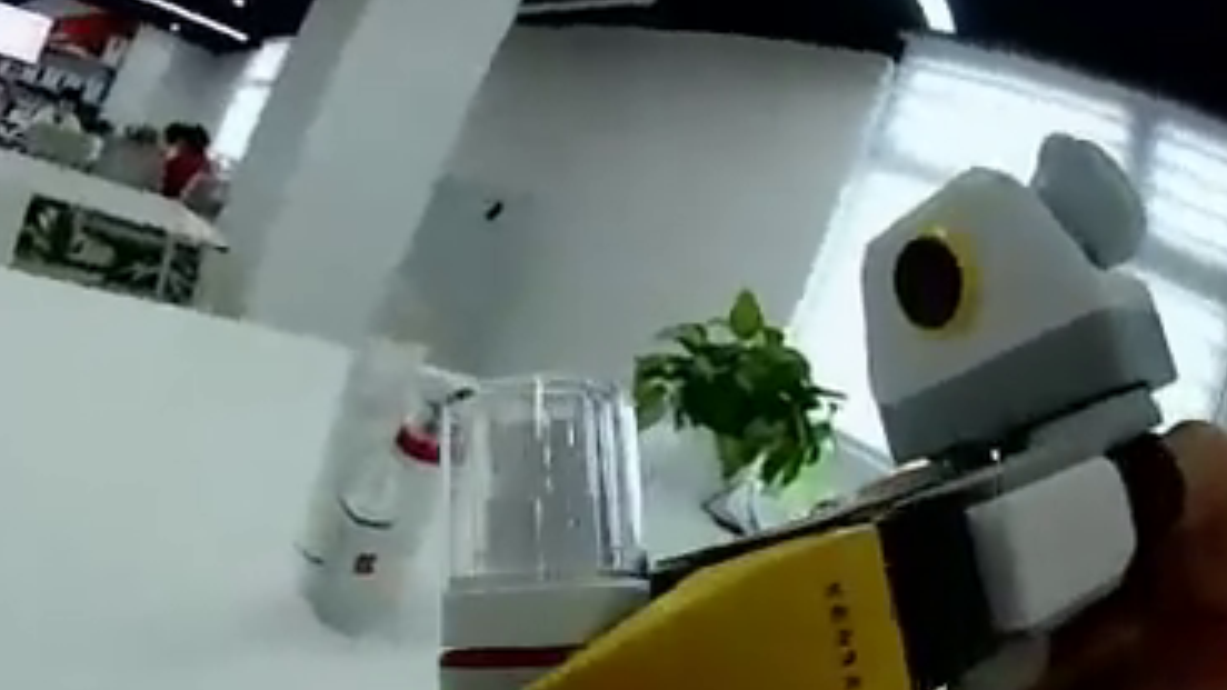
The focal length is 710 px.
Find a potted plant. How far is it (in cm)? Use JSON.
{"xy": [735, 385], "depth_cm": 115.4}
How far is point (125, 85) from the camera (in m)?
4.988
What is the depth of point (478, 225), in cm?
366.0
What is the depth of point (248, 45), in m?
5.349
